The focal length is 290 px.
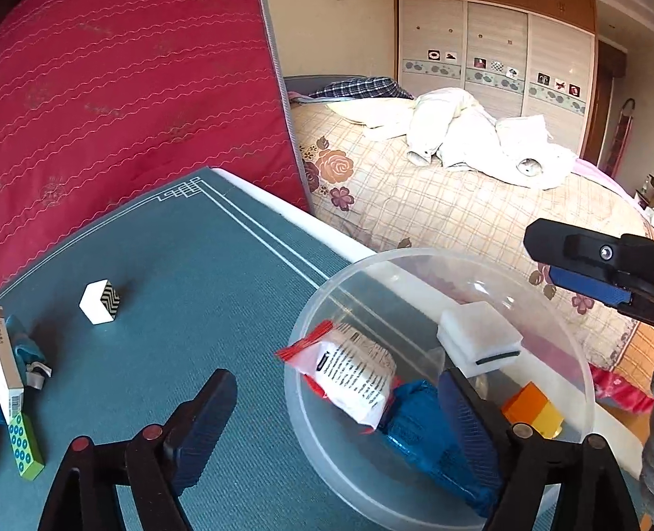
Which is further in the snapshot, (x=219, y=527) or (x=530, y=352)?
(x=530, y=352)

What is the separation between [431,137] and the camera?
83.5 centimetres

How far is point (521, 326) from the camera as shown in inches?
8.32

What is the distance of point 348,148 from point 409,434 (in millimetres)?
934

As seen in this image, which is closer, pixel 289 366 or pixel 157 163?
pixel 289 366

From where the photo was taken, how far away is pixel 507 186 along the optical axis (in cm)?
76.8

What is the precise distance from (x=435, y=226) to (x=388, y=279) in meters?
0.667

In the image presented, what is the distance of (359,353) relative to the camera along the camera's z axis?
157 millimetres

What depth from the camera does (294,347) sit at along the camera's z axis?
168 mm

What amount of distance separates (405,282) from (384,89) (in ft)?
3.552

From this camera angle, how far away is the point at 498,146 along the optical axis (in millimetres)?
798

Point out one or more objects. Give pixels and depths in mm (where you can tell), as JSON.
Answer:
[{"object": "white sponge", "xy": [478, 336], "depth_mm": 175}, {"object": "clear plastic bowl", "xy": [436, 502]}, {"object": "white-and-red printed packet", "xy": [354, 378], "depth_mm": 144}, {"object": "blue packet", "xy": [424, 427], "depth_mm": 138}, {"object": "orange-and-yellow block", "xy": [532, 408], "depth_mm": 130}]

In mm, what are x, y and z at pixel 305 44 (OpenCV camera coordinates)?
(-172, -1598, 1639)

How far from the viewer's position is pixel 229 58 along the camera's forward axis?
57.2cm

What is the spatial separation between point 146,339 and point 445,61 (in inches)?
144.36

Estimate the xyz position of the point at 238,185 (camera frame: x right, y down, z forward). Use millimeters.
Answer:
(-144, -133, 447)

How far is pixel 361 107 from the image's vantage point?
0.957 m

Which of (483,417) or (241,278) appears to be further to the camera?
(241,278)
